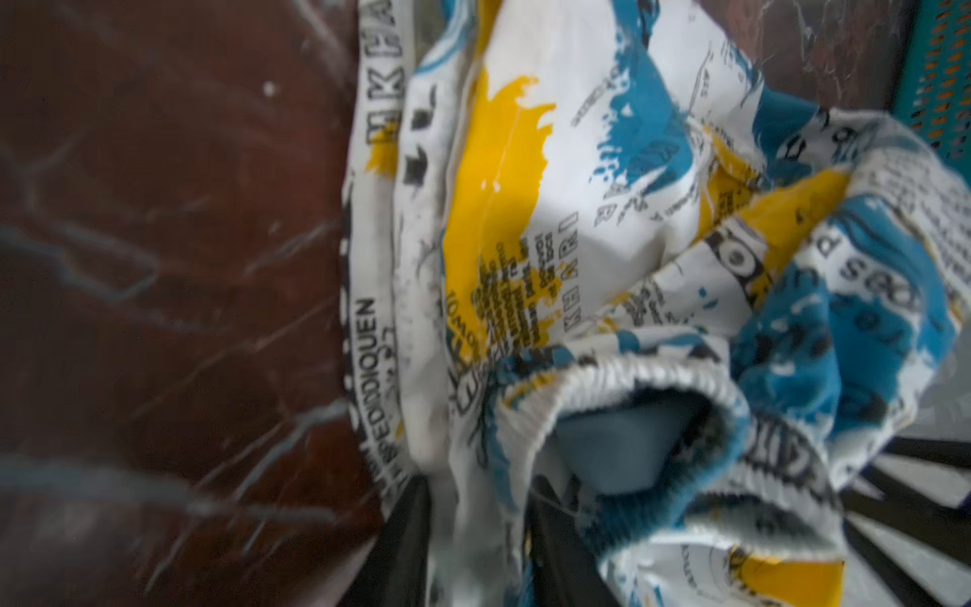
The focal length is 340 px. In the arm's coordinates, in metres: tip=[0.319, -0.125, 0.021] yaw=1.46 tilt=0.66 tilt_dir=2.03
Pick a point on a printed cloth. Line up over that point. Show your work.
Printed cloth: at (622, 226)
Going straight down, the gripper lands at: (480, 498)
Offset right in the picture: about 0.055 m
Offset up in the picture: about 0.072 m
Picture right, in the arm's axes = (cos(yaw), sin(yaw)) = (cos(1.46), sin(1.46)) = (0.111, 0.994)
Picture up, in the arm's axes = (-sin(yaw), cos(yaw)) = (-0.994, 0.111)
Move = offset right * picture right + offset up * picture up = 0.055 * (0.111, 0.994) + 0.072 * (-0.994, 0.111) = (-0.065, 0.063) m
New position = tip + move = (0.319, -0.125) + (-0.065, 0.063) = (0.254, -0.062) m
Distance to move = sqrt((-0.065)^2 + 0.063^2) = 0.091 m
Lined up before moving (within 0.02 m)? 0.091 >= 0.02, so no
